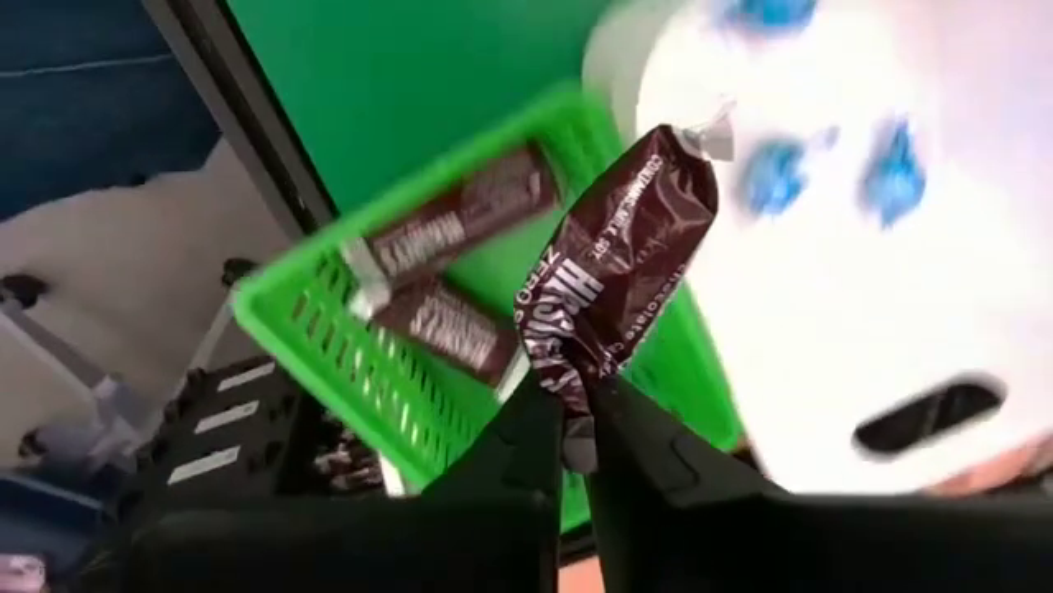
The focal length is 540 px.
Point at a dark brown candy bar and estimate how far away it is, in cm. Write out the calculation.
Position in the image: (634, 233)
Endpoints: (546, 249), (663, 306)
Size in pixels = sqrt((663 - 546)^2 + (306 - 249)^2) = 130 px
Physical size ≈ 2.2 cm
Depth = focal length * physical size / size in pixels = 540 * 2.2 / 130 = 9.1 cm
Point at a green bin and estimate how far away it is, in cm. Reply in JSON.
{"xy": [315, 331], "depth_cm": 16.5}
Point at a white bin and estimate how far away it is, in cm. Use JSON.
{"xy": [856, 198], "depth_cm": 21.7}
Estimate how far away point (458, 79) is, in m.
0.177
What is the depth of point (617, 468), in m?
0.077
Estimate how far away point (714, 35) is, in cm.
18.0
